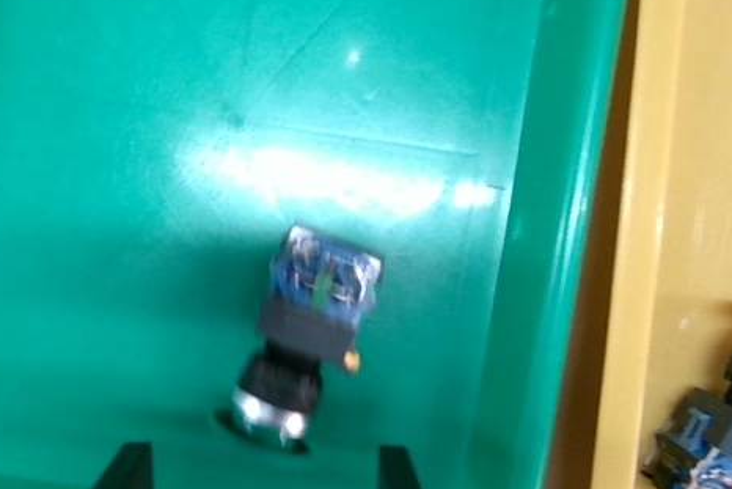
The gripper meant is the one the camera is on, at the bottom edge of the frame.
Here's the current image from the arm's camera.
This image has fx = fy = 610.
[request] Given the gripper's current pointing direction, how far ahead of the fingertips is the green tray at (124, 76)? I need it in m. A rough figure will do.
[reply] 0.08 m
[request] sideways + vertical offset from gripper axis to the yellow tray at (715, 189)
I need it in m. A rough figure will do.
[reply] right 0.16 m; up 0.08 m
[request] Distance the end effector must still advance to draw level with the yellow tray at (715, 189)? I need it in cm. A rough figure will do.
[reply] 7 cm
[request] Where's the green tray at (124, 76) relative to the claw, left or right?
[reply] left
